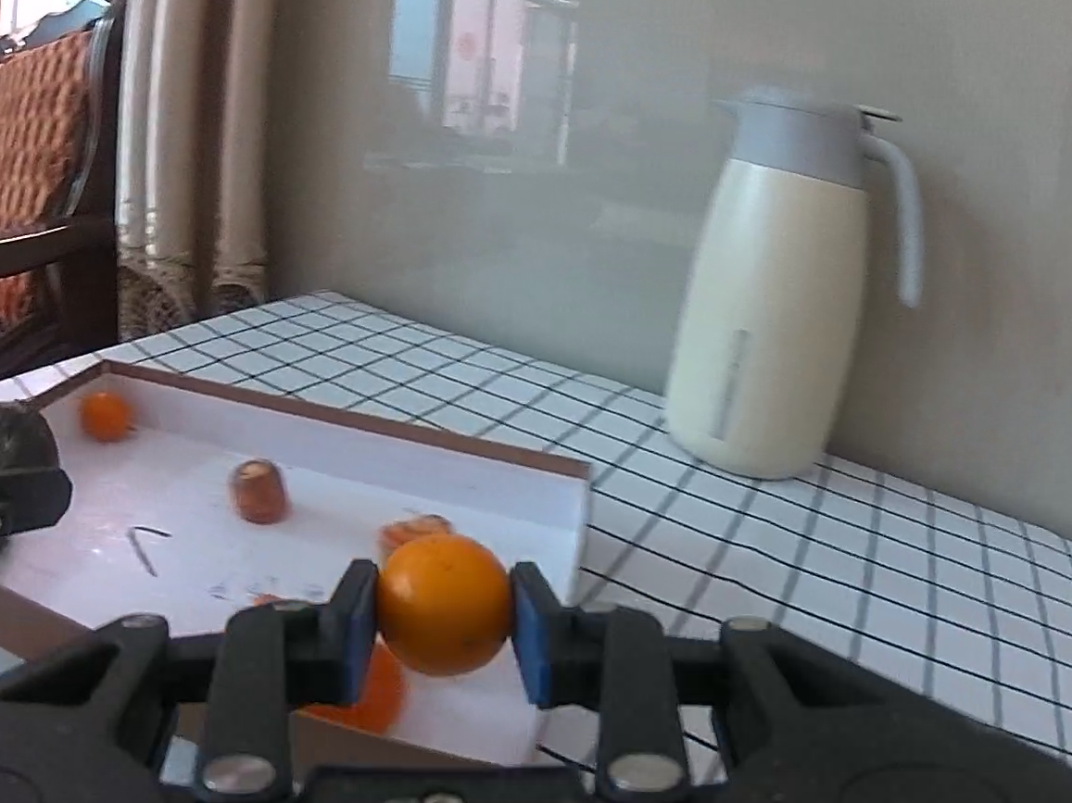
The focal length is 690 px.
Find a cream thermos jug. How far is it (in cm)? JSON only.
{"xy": [767, 330], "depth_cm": 42.2}
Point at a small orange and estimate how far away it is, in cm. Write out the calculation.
Location: (443, 601)
Opposite edges: (444, 533), (444, 675)
Size in pixels = 675 − 533 = 142 px
True size ≈ 2.9 cm
Distance = focal length × true size / size in pixels = 690 × 2.9 / 142 = 14.1 cm
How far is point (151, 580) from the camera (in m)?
0.310
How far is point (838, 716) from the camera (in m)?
0.060
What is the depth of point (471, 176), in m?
0.656
